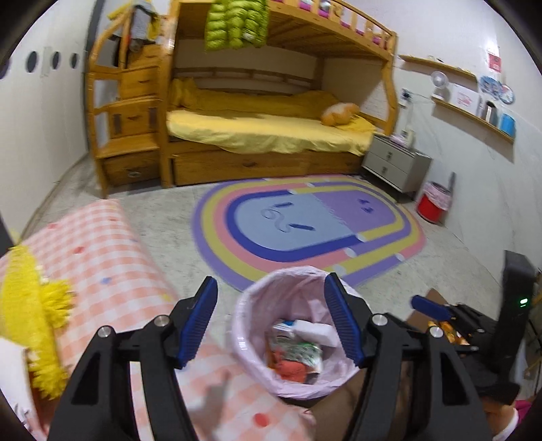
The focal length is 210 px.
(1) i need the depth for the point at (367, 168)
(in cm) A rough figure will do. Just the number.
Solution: 157
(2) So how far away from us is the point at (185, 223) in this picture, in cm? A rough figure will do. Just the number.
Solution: 92
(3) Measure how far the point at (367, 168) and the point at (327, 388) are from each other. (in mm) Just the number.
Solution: 1691
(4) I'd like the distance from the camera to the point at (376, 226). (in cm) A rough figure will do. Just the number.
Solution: 113
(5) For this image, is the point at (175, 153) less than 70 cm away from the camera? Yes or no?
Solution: no
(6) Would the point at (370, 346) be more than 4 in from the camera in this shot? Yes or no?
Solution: no
